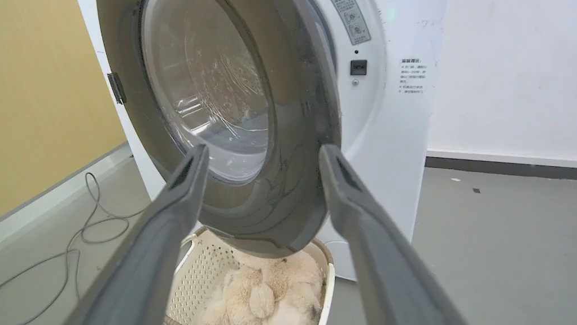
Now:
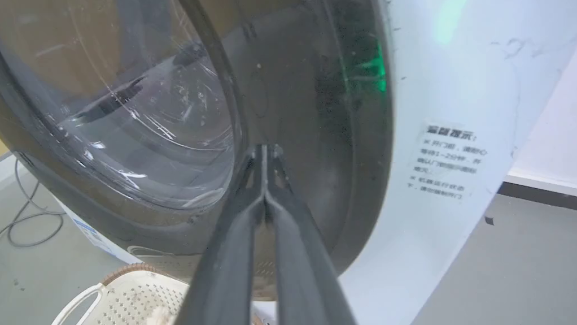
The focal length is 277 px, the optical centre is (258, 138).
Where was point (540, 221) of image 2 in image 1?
[519, 187]
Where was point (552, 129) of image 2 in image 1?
[509, 112]
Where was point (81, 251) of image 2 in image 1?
hidden
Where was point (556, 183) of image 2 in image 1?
[525, 156]
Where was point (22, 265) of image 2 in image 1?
[100, 255]
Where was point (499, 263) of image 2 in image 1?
[490, 216]
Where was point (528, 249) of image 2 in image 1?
[511, 206]
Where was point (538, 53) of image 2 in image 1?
[432, 24]
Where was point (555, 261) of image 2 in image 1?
[534, 212]
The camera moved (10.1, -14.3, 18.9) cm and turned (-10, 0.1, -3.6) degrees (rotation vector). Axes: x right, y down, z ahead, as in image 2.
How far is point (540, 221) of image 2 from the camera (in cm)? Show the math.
In image 1: (519, 187)
Lens distortion: too large to triangulate
Estimated depth ≈ 62.6 cm
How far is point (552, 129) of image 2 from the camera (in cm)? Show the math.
In image 1: (509, 112)
Lens distortion: too large to triangulate
Estimated depth ≈ 56.3 cm
